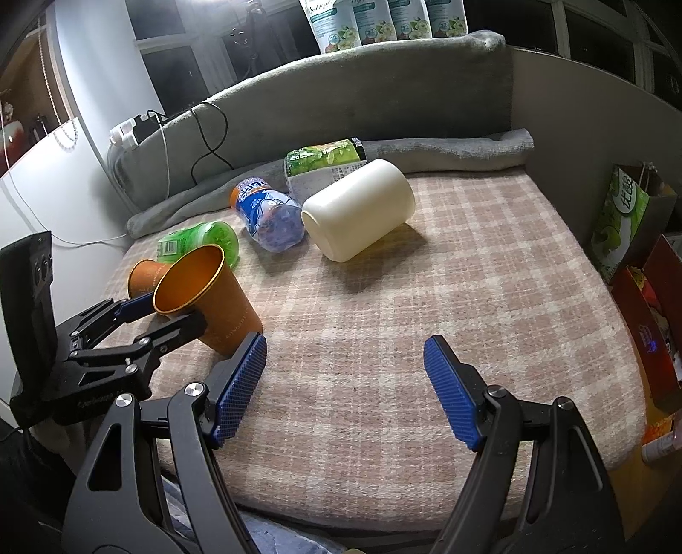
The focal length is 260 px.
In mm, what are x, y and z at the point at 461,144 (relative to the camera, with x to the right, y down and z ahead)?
(161, -171, 302)

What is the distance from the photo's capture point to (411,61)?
267 mm

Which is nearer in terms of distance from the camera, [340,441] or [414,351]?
[340,441]

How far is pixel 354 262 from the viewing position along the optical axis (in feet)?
0.85

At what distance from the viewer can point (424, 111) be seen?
322 mm

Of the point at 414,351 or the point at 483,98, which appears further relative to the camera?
the point at 483,98

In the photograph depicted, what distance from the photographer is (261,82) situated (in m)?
0.31

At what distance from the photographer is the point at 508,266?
206mm

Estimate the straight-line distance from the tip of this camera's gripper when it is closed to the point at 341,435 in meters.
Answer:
0.08

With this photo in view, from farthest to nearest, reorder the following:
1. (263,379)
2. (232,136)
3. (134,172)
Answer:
(134,172)
(232,136)
(263,379)

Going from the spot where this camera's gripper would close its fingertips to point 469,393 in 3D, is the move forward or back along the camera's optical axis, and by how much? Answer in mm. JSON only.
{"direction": "back", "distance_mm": 59}

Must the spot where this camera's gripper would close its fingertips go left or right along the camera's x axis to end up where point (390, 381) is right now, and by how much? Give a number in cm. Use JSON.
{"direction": "right", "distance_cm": 3.2}

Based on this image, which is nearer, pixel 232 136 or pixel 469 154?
pixel 469 154

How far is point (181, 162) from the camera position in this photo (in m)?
0.41

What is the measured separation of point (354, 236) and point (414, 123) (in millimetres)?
240

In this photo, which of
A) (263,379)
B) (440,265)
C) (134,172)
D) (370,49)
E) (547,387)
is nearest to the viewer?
(547,387)

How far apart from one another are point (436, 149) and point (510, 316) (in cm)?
23.9

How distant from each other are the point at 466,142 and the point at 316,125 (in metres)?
0.22

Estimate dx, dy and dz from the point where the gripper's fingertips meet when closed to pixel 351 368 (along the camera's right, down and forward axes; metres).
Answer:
(0.005, 0.036, 0.054)

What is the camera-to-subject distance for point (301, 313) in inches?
9.09

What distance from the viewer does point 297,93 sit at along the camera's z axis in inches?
12.67

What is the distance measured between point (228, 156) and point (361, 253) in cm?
32.2

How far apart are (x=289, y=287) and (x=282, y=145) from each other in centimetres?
25.9

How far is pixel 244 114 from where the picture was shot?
34.8 cm

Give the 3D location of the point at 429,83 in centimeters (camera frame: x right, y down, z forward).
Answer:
(12.1, -26.3, 28.8)

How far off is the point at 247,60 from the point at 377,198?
117.5 centimetres

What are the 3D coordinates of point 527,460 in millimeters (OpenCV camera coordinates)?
(116, 120, 101)
